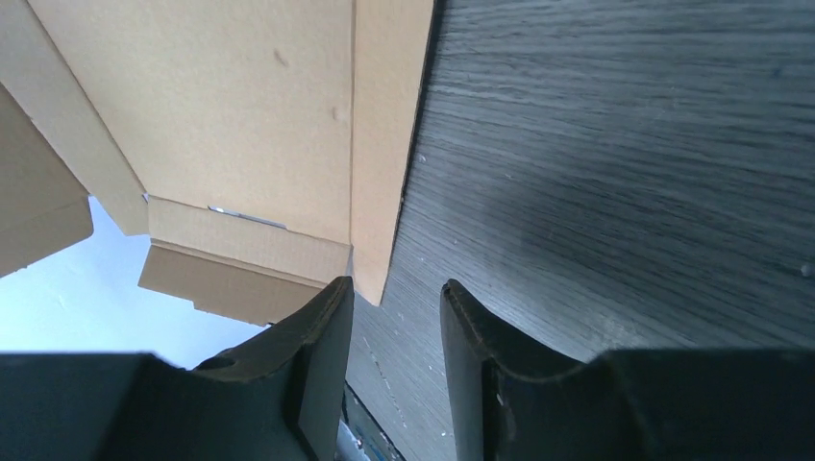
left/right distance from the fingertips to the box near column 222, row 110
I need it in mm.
81 mm to the left
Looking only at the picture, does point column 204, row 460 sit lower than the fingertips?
yes
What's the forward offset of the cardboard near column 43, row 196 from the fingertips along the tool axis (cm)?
8.6 cm
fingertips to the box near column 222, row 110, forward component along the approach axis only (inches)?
3.4 in
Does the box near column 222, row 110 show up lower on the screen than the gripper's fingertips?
no
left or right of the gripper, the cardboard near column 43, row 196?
left
